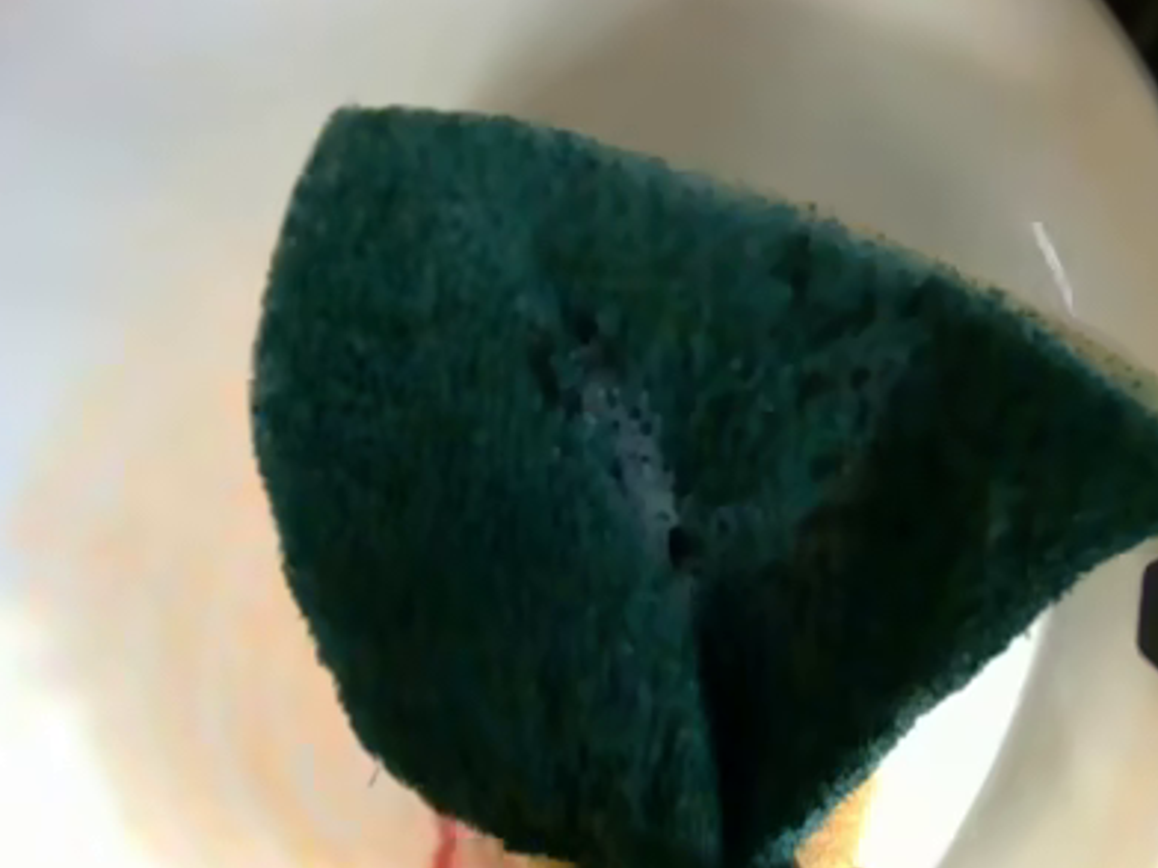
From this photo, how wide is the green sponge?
6.7 centimeters

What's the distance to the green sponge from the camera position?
8.3 centimeters

